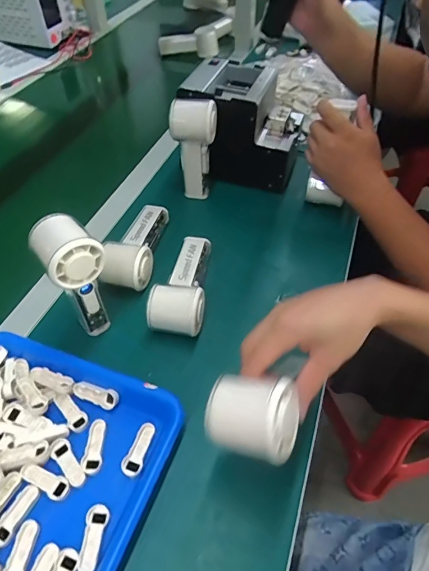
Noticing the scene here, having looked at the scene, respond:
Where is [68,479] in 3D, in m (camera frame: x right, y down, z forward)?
(-0.136, 0.180, 0.374)

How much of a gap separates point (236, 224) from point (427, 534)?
483 mm

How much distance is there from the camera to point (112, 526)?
0.352 m

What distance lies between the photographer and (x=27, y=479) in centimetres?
37.1

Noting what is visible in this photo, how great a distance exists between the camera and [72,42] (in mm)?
1053

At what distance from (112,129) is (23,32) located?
0.456 metres

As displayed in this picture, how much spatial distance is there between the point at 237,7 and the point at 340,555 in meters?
1.140

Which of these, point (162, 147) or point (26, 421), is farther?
point (162, 147)

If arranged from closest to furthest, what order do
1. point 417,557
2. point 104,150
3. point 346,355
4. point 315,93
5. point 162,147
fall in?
point 346,355
point 417,557
point 162,147
point 315,93
point 104,150

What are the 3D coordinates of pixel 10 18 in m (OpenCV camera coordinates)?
(-0.517, -0.678, 1.022)

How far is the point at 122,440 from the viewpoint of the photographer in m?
0.402

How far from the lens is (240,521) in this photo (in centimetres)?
35.7

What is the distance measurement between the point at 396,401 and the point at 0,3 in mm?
1260

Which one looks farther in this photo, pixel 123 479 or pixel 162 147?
pixel 162 147

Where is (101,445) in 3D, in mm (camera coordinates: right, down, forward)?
(-111, 158, 398)

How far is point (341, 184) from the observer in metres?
0.549

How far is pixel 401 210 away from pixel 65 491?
0.501 m

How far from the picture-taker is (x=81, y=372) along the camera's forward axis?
0.435 m

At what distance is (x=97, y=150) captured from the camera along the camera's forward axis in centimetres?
152.9

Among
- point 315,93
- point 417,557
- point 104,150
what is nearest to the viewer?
point 417,557

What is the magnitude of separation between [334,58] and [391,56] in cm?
15.8

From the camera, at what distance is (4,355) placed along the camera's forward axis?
0.444m

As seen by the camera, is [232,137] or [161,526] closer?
[161,526]
